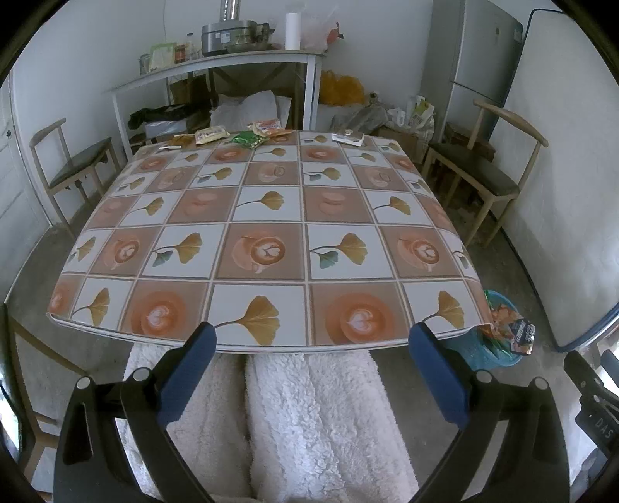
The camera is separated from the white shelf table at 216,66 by 71.0 centimetres.
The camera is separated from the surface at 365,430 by 16.2 centimetres.
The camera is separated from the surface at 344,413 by 17.1 centimetres.
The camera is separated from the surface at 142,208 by 31.7 centimetres.
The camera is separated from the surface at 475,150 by 100.9 centimetres.
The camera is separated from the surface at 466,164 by 75.7 centimetres.
